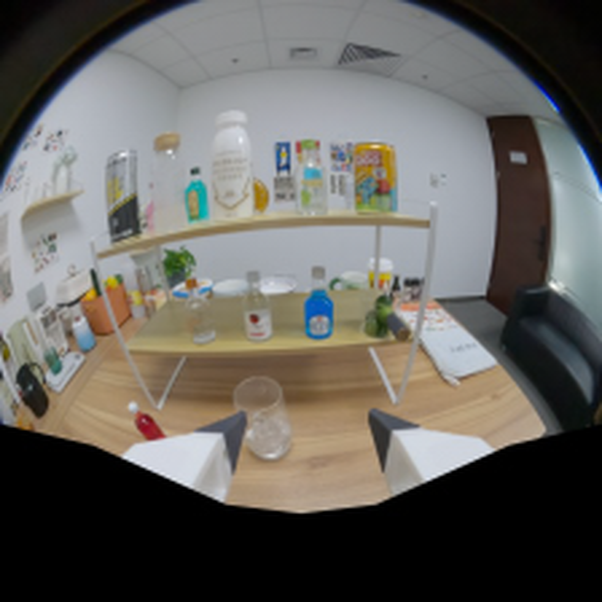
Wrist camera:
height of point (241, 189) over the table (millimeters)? Around 367 mm
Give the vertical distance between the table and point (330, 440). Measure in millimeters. Around 0 mm
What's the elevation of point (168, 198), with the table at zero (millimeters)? Around 373 mm
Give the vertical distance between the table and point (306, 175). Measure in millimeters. Around 378 mm
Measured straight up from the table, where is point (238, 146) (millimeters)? Around 422 mm
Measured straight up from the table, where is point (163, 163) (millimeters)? Around 425 mm
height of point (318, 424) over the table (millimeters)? Around 0 mm
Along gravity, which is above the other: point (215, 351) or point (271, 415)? Point (215, 351)
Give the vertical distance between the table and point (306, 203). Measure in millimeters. Around 344 mm
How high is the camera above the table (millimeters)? Around 346 mm
